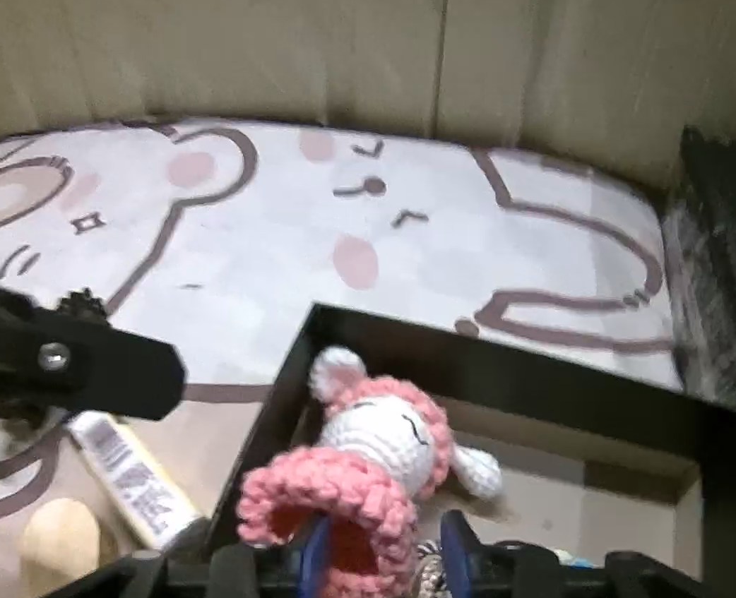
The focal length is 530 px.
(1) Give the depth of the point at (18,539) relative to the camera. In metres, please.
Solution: Roughly 0.190 m from the viewpoint.
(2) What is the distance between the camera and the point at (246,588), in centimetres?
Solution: Maybe 7.3 cm.
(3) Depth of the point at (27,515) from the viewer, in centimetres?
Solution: It's 20.0 cm away.
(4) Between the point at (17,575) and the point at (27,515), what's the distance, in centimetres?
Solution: ~3.1 cm
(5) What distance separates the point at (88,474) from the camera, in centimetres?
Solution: Somewhere near 22.3 cm.
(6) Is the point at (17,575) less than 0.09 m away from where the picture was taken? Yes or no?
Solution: no
